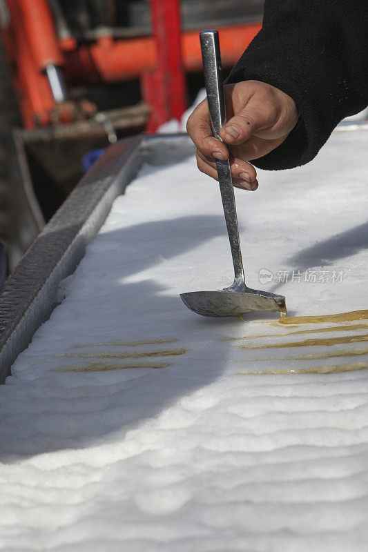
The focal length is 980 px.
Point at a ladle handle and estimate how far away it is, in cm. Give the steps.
Location: (216, 126)
Opposite edges: (208, 29), (241, 288)
Span in pixels = √((241 - 208)² + (288 - 29)²) = 261 px
Physical span ≈ 23.8 cm
Depth = focal length × physical span / span in pixels = 980 × 23.8 / 261 = 89.4 cm
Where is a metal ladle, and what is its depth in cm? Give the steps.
Location: (238, 290)
Opposite edges: (209, 29), (236, 314)
Span in pixels = √((236 - 209)² + (314 - 29)²) = 286 px
Physical span ≈ 27.8 cm
Depth = focal length × physical span / span in pixels = 980 × 27.8 / 286 = 95.3 cm
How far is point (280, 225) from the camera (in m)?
1.234
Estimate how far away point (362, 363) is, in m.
0.871
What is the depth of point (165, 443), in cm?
80.4
